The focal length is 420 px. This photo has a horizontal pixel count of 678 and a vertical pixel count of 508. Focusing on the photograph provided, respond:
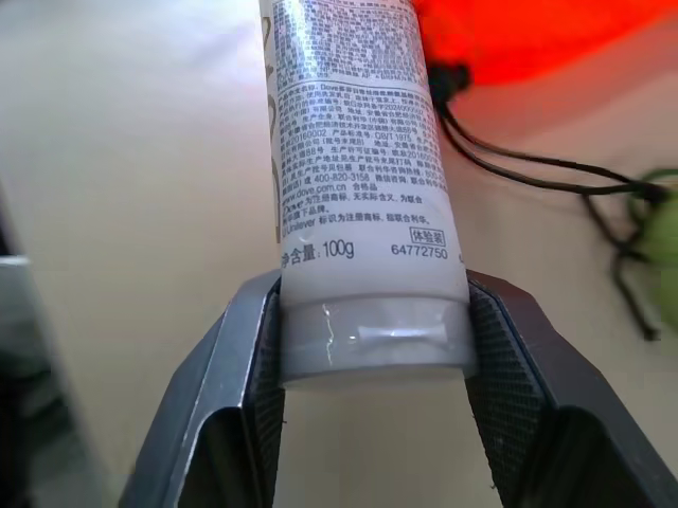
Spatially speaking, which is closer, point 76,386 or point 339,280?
point 339,280

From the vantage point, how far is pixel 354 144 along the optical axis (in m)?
0.084

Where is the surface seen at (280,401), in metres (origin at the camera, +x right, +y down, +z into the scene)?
(-0.010, 0.028, 0.077)

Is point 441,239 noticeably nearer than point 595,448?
No

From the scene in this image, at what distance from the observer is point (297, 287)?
76 mm

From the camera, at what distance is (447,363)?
0.226 feet

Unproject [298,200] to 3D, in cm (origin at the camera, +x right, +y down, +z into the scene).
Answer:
(-0.7, -1.0, 8.3)

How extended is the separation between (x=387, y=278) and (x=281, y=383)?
0.088 feet

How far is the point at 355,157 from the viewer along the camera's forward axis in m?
0.082

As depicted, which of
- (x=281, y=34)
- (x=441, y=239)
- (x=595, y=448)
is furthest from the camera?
(x=281, y=34)

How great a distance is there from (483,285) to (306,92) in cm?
5.6

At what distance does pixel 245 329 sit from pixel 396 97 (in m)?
0.061

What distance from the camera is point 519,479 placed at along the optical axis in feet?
0.210

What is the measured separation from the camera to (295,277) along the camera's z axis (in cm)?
7.7

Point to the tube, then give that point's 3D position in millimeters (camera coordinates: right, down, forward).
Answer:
(356, 201), at (4, -9, 77)

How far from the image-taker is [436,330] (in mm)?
70

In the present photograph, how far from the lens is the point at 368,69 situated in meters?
0.096
